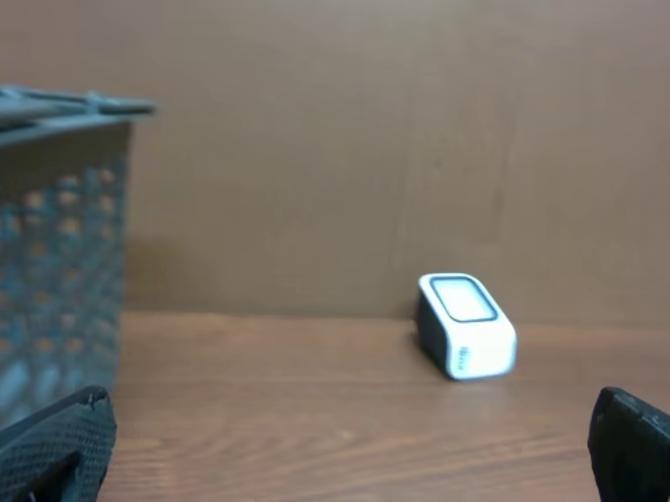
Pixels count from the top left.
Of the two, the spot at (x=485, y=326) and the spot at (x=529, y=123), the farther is the spot at (x=529, y=123).
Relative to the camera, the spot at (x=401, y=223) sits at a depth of 646 mm.
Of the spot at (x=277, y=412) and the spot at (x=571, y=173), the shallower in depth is the spot at (x=277, y=412).
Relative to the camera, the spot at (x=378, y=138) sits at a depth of 606 mm.
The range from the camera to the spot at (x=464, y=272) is 680 mm.
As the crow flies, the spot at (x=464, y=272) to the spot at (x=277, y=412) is 364 mm.
